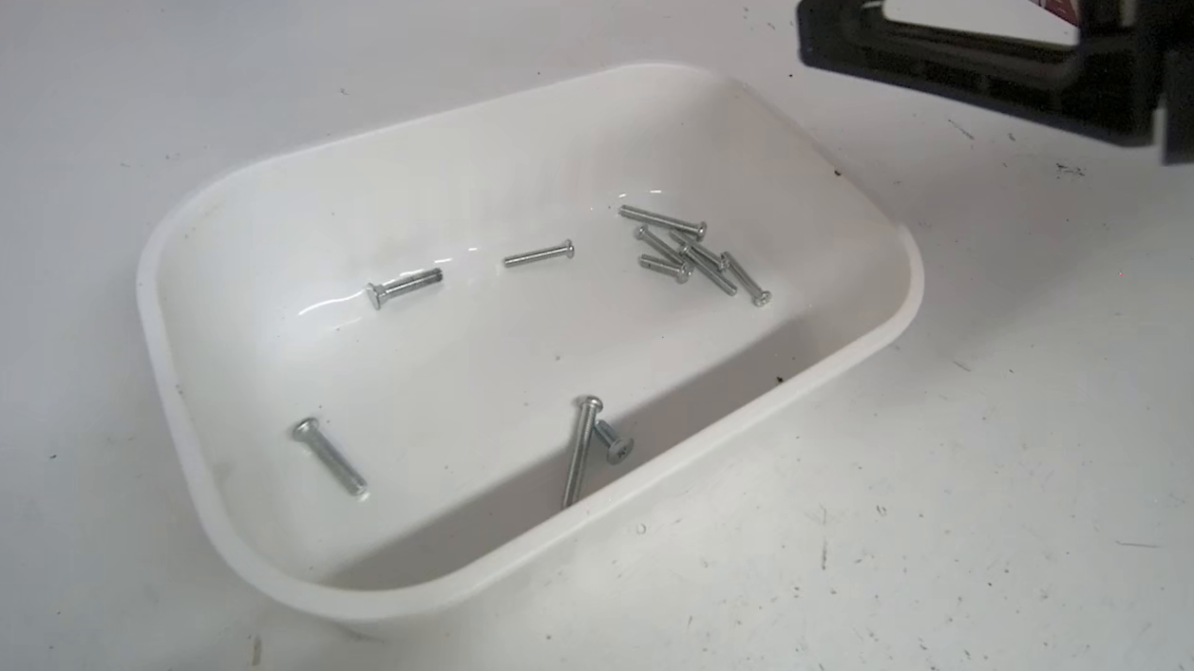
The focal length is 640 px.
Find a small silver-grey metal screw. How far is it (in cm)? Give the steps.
Position in the image: (308, 432)
Edges: (298, 423), (368, 492)
Apparent size = √((368 - 298)² + (492 - 423)²) = 98 px
Physical size ≈ 3.6 cm
Depth = focal length · physical size / apparent size = 640 · 3.6 / 98 = 23.5 cm
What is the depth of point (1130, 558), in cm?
25.1
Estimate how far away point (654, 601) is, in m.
0.22
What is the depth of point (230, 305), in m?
0.23
